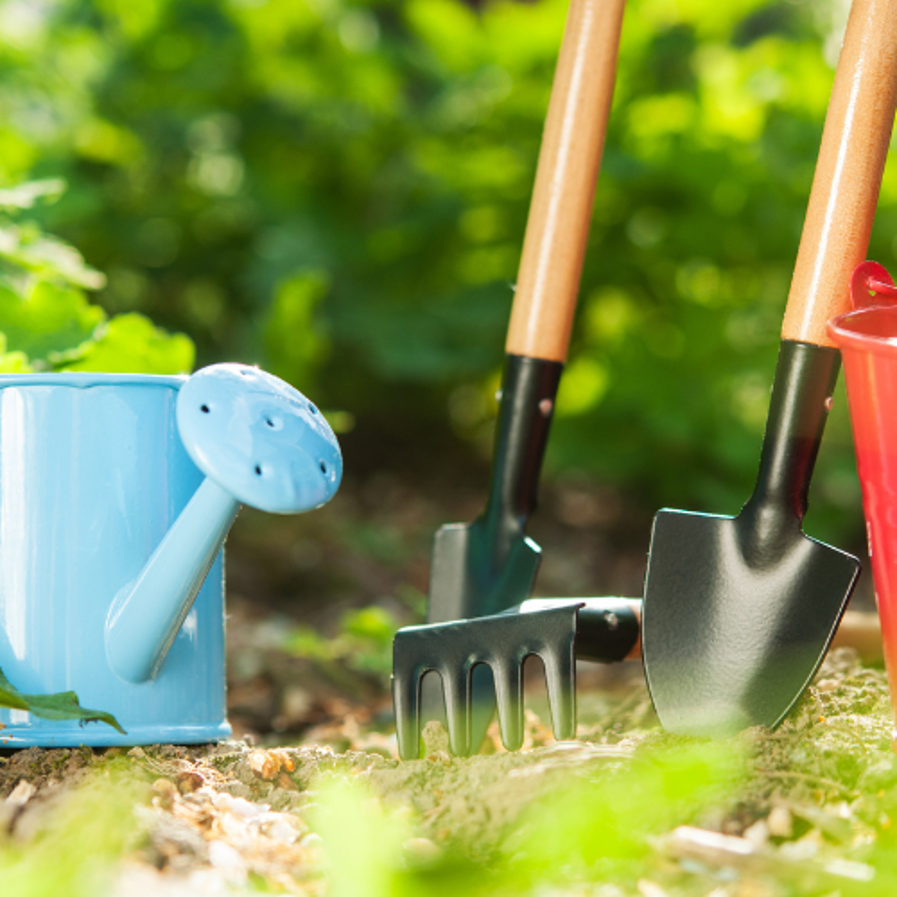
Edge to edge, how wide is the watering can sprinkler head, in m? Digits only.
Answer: 0.029
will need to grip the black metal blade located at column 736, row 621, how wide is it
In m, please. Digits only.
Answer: 0.040
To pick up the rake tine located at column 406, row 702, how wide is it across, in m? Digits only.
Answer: 0.005
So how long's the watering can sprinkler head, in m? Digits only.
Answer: 0.062
